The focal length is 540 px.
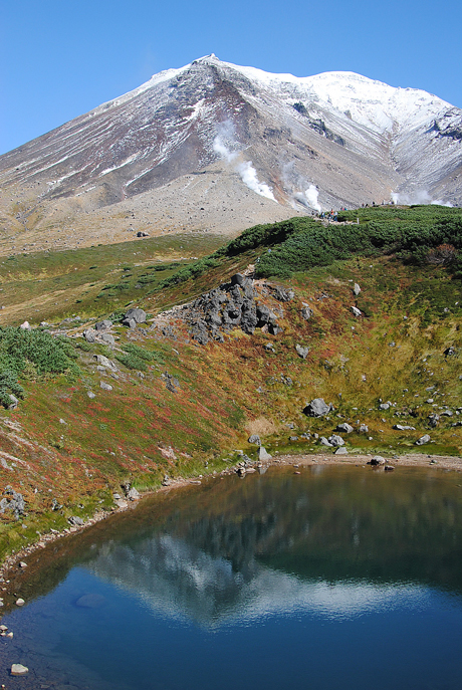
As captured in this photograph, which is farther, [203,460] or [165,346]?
[165,346]

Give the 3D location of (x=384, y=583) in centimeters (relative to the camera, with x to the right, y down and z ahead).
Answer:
(611, 950, 2169)

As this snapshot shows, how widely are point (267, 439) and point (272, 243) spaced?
123 ft

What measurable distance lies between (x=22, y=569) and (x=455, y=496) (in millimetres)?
22675

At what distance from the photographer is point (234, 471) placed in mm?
35344

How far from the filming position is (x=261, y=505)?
2962 cm

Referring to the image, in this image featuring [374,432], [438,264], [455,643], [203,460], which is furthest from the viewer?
[438,264]

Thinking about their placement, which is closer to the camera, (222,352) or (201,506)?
(201,506)

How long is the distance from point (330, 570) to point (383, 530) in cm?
512

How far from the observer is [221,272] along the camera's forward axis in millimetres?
66562

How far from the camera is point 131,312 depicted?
1902 inches

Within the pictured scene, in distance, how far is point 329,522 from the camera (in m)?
27.5

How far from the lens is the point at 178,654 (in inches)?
672

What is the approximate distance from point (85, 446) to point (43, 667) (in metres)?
14.7

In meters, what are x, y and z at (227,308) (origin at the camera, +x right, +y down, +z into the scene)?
(-0.32, -3.32, 49.94)

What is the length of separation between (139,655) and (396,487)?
65.4ft

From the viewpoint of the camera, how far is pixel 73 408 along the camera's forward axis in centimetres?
3178

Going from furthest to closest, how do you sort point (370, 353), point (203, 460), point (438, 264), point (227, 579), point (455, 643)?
point (438, 264) > point (370, 353) > point (203, 460) > point (227, 579) > point (455, 643)

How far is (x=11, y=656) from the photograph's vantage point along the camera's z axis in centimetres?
1580

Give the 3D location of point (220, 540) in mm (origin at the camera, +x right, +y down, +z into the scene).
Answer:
(-497, 9239, 25641)

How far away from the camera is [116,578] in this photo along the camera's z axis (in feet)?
71.7

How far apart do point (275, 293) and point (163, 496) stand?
92.6 ft

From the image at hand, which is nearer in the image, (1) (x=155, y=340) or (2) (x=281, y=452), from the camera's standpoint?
(2) (x=281, y=452)
